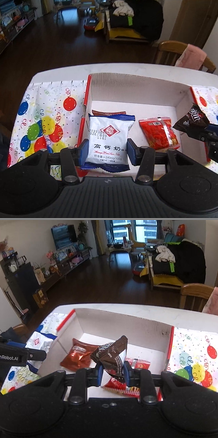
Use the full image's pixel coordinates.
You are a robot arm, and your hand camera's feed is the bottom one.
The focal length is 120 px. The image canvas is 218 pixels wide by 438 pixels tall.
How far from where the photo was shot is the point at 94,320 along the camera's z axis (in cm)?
36.4

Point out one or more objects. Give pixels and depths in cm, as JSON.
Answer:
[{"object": "brown chocolate packet", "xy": [113, 354], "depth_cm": 12.3}, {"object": "wooden chair", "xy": [198, 295], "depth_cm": 54.6}, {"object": "copper-red packet", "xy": [78, 356], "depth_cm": 31.6}]

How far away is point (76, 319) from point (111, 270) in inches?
110.32

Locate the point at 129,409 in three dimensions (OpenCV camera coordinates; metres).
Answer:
(0.009, 0.037, 0.048)

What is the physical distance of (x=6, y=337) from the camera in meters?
0.484

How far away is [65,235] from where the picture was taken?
2.777 metres

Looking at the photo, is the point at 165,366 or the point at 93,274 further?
the point at 93,274

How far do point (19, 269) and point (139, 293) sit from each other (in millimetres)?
2084

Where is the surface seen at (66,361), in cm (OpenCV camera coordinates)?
(-11.7, 8.8, 32.0)

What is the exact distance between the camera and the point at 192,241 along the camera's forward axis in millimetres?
1196

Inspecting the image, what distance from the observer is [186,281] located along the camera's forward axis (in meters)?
1.454

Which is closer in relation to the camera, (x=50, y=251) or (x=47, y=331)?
(x=47, y=331)

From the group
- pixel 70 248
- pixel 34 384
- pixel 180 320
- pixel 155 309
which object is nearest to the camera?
pixel 34 384

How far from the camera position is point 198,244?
113.9 centimetres

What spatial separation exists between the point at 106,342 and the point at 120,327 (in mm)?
79

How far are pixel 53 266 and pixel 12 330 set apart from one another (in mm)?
2667

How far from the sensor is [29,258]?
77.50 inches

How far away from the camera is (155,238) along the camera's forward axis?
330.8 cm
